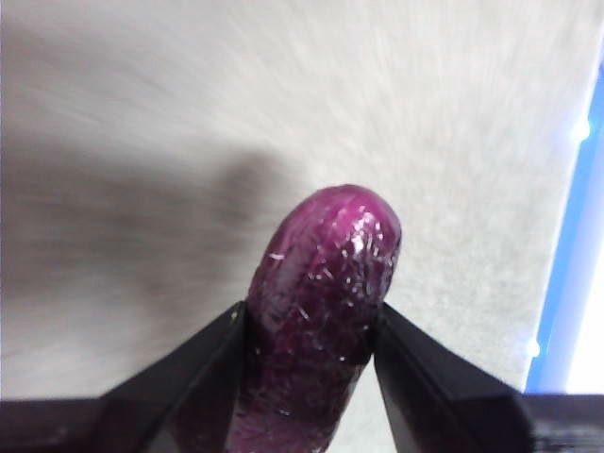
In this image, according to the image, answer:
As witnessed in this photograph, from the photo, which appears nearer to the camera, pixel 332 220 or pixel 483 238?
pixel 332 220

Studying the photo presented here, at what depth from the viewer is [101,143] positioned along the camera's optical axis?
7.55 inches

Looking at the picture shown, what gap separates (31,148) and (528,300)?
24.5 centimetres

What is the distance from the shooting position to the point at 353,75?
0.20 m

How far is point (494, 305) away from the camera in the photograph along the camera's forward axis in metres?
0.21

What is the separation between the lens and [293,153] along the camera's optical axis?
0.656ft

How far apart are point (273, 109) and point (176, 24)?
54mm

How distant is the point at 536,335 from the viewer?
22.0 cm

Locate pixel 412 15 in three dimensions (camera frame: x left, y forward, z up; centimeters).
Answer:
(-4.7, 19.5, 9.6)

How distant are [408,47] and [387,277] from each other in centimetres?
13.1

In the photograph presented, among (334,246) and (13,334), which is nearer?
(334,246)

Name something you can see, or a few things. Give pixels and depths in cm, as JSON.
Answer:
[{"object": "eggplant", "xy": [321, 293], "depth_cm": 10.5}]

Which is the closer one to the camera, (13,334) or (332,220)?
(332,220)

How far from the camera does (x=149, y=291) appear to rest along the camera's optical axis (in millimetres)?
201

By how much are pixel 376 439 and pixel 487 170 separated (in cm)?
14.5

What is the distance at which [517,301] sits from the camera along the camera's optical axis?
21.6cm

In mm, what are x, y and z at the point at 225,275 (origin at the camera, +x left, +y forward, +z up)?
(40, 204, -23)

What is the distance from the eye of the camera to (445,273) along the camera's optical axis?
21.2cm
